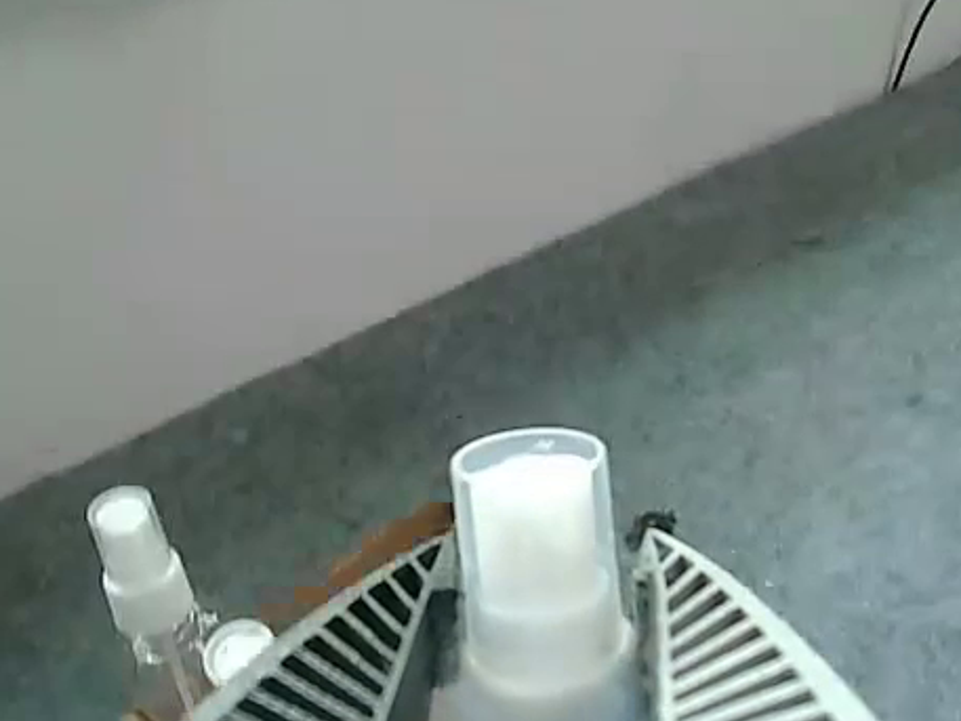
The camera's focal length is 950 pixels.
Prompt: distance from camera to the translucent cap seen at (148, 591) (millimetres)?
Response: Somewhere near 272 mm.

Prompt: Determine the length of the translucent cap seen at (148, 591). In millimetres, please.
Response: around 45 mm

